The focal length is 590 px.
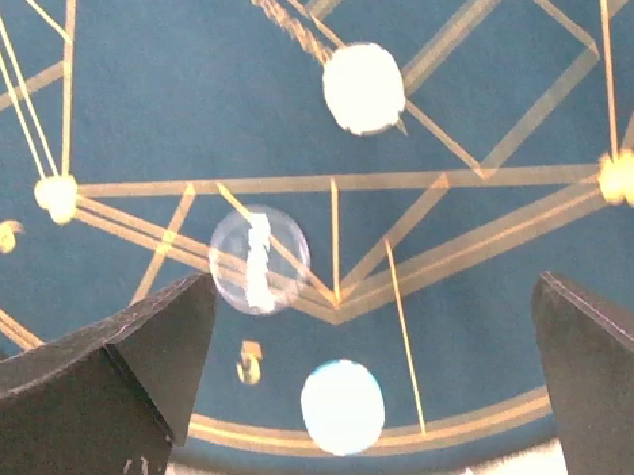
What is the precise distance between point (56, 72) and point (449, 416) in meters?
0.278

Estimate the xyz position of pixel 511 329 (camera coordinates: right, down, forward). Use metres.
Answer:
(0.097, 0.046, 0.285)

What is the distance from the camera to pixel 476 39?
0.296m

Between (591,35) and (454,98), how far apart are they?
0.257 ft

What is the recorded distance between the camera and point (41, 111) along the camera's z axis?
1.096ft

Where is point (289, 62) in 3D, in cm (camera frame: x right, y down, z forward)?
(-1.4, -9.3, 31.2)

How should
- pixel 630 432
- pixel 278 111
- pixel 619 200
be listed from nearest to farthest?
pixel 630 432, pixel 619 200, pixel 278 111

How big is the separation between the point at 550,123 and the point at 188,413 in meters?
0.233

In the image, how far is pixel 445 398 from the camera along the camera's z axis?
289 millimetres

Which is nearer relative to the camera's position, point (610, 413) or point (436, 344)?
point (610, 413)

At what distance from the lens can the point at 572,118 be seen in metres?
0.286

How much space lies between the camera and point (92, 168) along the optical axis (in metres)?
0.327

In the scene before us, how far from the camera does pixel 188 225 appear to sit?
316mm

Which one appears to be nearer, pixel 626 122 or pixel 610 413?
pixel 610 413

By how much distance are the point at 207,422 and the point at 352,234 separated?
4.71 inches

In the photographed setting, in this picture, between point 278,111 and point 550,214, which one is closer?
point 550,214

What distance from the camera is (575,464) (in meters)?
0.117

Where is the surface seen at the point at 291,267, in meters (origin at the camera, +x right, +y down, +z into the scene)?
(-0.012, 0.015, 0.303)

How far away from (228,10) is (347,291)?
16.5 centimetres

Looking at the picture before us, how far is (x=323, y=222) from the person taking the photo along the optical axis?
0.304 meters

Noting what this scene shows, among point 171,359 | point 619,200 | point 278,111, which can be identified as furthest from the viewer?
point 278,111

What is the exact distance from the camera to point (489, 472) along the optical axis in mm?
287

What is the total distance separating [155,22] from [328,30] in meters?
0.096
